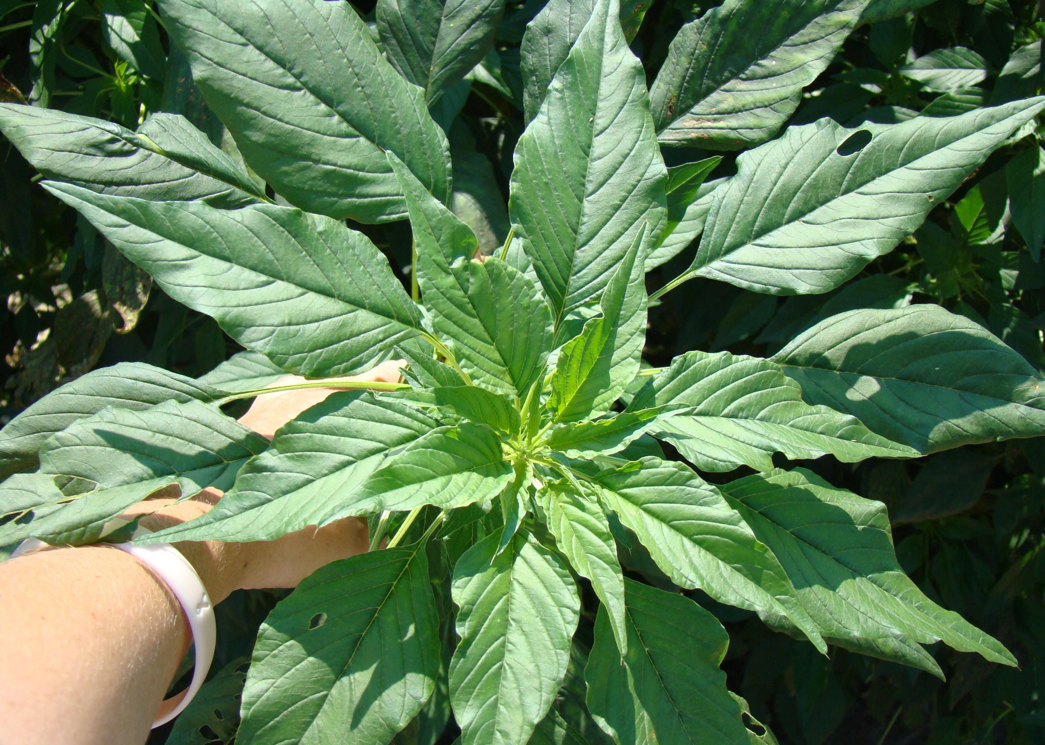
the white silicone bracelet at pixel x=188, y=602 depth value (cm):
28.1
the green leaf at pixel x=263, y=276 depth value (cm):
26.7
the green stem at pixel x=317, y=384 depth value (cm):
32.2
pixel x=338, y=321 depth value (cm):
27.8
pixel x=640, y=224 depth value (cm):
30.0
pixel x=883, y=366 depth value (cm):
32.3
